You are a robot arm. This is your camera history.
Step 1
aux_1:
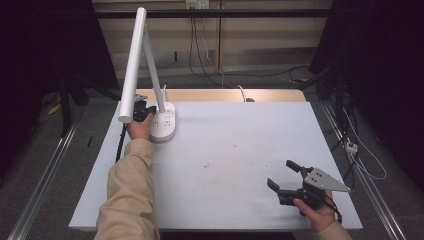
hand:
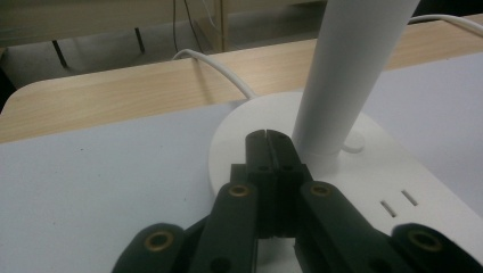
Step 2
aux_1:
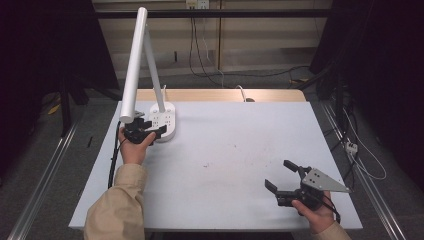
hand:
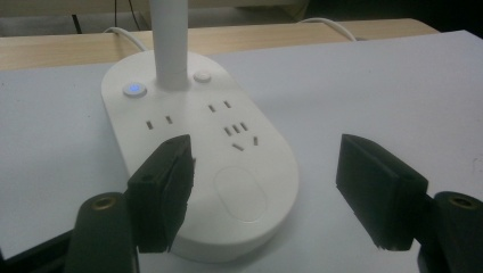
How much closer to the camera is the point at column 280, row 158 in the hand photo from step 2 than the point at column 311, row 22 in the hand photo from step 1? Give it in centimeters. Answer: 147.0
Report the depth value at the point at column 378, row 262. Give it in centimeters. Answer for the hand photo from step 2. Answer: 15.3
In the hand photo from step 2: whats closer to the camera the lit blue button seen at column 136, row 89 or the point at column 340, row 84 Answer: lit blue button seen at column 136, row 89
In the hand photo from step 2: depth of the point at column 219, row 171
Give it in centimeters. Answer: 14.4
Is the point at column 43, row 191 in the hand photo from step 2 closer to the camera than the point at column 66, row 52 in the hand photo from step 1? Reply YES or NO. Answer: YES
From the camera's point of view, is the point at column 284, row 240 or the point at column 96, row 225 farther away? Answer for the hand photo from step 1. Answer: point at column 96, row 225
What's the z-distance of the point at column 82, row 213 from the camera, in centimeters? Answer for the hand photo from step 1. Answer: 13.1
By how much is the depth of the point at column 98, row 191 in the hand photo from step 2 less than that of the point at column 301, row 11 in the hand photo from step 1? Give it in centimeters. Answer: 155.6
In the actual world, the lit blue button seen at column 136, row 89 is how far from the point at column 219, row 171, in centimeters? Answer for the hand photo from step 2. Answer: 8.7
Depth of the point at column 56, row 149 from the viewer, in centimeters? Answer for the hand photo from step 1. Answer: 15.7
